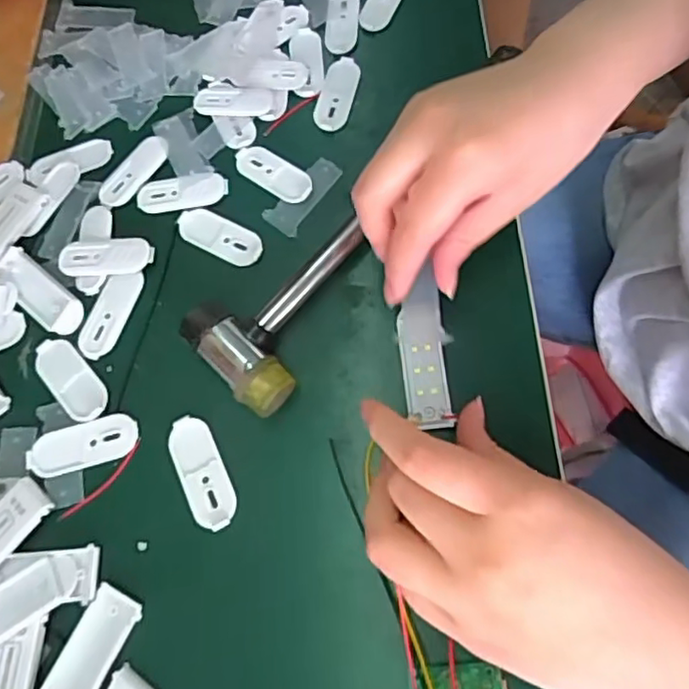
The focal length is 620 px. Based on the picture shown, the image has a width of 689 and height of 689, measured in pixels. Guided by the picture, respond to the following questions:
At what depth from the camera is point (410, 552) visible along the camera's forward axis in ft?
0.837

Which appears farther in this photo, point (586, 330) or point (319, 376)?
point (586, 330)

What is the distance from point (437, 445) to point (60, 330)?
200mm

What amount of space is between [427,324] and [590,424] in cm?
78.0

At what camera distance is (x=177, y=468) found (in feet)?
1.005

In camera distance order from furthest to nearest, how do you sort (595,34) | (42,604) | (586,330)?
(586,330), (42,604), (595,34)

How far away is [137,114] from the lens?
0.353m

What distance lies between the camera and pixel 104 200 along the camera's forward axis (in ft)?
1.114

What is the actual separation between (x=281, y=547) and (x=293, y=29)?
28.6cm

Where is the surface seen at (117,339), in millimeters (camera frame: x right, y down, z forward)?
(-114, -6, 324)

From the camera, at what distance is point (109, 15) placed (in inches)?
14.66

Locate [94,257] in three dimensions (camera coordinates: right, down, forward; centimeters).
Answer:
(-13.2, -4.8, 32.8)

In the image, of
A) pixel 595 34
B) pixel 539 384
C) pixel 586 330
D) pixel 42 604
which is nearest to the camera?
pixel 595 34

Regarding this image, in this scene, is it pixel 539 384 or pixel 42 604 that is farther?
pixel 539 384

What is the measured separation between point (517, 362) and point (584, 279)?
0.240 m

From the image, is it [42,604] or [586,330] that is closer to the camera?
[42,604]

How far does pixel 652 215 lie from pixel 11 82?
17.45 inches

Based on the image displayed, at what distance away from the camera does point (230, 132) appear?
13.55 inches

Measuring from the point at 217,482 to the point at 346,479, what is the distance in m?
0.058

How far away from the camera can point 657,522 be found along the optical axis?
443 mm

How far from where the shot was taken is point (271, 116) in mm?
343

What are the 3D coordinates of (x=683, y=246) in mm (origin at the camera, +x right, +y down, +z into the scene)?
(187, -56, 339)

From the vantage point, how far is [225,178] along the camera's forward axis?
33.7cm
